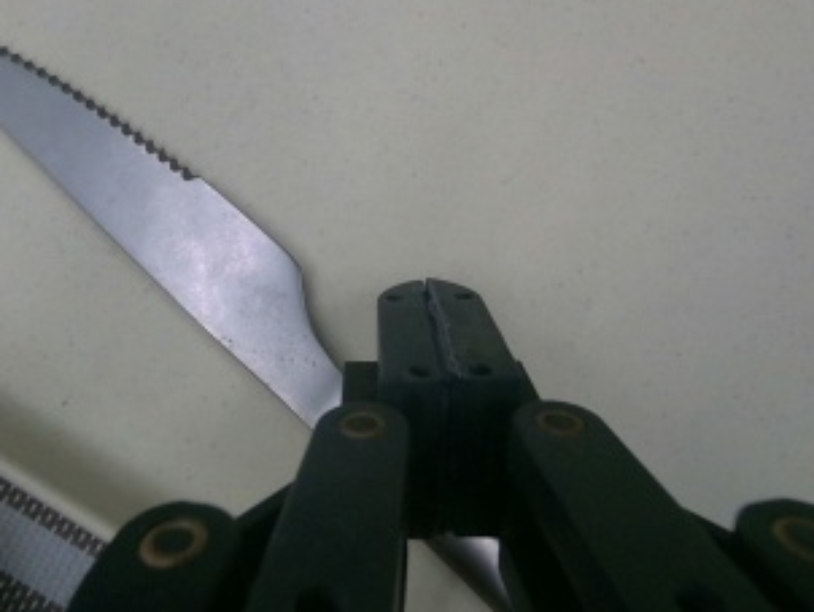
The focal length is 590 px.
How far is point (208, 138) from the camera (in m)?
0.119
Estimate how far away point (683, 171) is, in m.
0.117
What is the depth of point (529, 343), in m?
0.114
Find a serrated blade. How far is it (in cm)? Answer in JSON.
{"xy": [144, 208], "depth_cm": 11.8}
